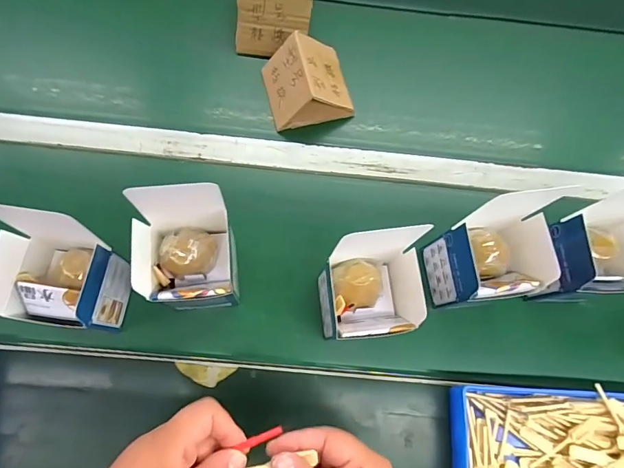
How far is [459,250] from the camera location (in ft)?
1.410

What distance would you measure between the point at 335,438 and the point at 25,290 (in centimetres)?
32.4

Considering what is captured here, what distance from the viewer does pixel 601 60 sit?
1.102 meters

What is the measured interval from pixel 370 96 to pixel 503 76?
18.09 inches

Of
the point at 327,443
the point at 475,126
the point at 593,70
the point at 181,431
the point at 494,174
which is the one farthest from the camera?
the point at 475,126

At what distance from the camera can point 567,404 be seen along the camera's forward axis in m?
0.455

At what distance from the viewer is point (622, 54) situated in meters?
1.069

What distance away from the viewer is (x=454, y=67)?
4.496 ft

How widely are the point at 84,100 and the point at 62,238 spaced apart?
0.222 meters

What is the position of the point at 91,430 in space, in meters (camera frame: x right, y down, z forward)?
(-0.251, 0.223, 0.440)

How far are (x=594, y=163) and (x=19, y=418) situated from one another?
145.1 centimetres

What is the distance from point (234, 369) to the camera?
45.8 centimetres

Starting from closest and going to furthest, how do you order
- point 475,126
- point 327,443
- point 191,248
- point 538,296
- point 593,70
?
point 327,443
point 191,248
point 538,296
point 593,70
point 475,126

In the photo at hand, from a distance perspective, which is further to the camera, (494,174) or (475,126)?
(475,126)

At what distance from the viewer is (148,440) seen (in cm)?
26.8

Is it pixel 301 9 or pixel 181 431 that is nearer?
pixel 181 431

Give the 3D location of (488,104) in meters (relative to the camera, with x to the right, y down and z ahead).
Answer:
(0.587, -0.432, 1.357)

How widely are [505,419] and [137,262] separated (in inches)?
16.97

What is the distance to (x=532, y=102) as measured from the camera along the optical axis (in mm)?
1266

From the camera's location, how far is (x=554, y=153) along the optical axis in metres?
1.273

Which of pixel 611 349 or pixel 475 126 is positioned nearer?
pixel 611 349

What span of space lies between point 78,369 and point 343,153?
429 millimetres

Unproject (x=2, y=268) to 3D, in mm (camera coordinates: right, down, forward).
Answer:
(-294, 33, 363)
